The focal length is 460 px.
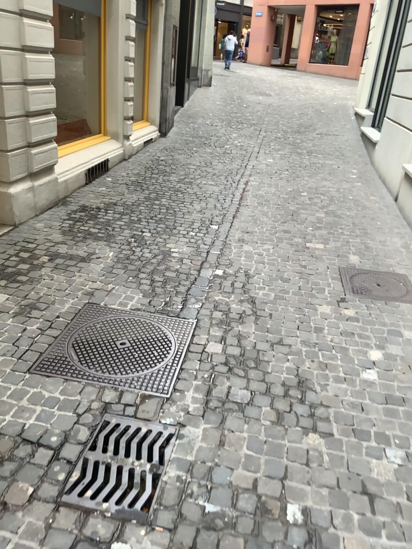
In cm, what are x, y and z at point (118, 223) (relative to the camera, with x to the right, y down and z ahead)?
(-89, -47, 466)

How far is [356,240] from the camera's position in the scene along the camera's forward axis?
15.5 ft

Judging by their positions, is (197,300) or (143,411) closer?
(143,411)

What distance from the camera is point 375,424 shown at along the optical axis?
2.34m

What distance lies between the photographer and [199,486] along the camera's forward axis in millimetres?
1929

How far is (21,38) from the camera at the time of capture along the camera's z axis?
13.5 ft

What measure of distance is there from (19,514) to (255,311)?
6.63 ft

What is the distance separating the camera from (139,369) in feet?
8.65

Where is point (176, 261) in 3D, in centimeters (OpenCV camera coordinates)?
(-26, -6, 400)

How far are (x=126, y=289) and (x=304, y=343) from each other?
1.39m

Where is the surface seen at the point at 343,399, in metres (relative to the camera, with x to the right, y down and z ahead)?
(0.76, 0.72, 2.51)

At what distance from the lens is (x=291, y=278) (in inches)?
151

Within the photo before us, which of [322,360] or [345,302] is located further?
[345,302]

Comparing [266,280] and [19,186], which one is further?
[19,186]

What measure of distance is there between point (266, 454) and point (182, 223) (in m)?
3.07

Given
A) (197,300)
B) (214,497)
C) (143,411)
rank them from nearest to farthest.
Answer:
1. (214,497)
2. (143,411)
3. (197,300)

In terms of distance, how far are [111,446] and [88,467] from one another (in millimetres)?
142

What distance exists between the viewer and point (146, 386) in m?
2.50

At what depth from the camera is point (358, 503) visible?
190 cm

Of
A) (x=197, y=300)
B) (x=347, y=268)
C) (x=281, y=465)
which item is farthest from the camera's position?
(x=347, y=268)

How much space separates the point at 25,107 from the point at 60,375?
287cm

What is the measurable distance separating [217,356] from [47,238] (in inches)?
87.8

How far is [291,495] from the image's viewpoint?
1921mm
